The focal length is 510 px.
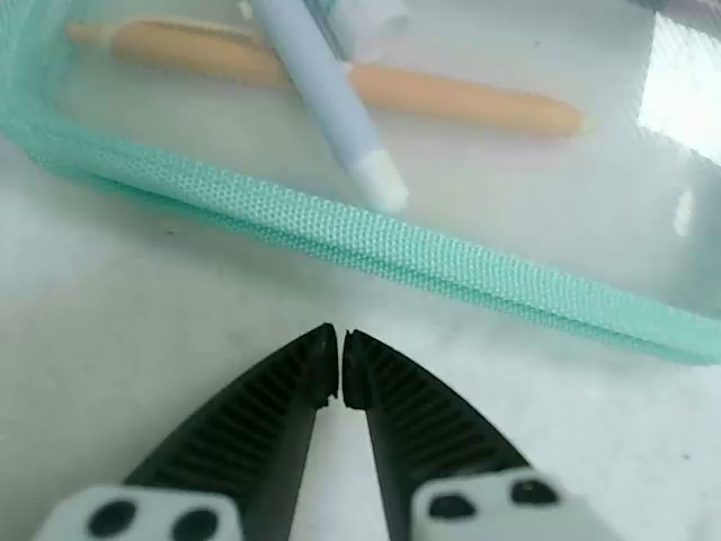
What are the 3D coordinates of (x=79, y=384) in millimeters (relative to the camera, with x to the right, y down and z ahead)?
(-92, 36, 160)

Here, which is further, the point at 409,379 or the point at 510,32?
the point at 510,32

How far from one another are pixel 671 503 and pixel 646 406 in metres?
0.031

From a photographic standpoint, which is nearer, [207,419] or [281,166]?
[207,419]

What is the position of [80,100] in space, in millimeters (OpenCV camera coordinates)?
(-99, -57, 171)

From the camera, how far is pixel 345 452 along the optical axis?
16.3cm

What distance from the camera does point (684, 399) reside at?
0.174 metres

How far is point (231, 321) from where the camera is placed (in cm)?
16.5

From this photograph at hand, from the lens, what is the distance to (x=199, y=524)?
0.233 ft

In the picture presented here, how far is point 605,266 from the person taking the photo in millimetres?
181

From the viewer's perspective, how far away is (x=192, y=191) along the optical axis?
0.135 m

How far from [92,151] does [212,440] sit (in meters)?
0.088

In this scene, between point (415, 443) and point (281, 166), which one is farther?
point (281, 166)

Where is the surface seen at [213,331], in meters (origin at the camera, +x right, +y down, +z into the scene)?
(-0.052, 0.020, 0.164)

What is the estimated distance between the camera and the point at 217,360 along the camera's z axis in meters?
0.163

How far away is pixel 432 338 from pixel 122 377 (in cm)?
10.0

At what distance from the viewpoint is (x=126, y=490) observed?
7.5cm

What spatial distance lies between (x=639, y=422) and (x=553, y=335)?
41 millimetres

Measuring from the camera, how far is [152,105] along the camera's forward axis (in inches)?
6.83

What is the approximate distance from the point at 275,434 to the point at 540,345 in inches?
4.16

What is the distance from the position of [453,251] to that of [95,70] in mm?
136
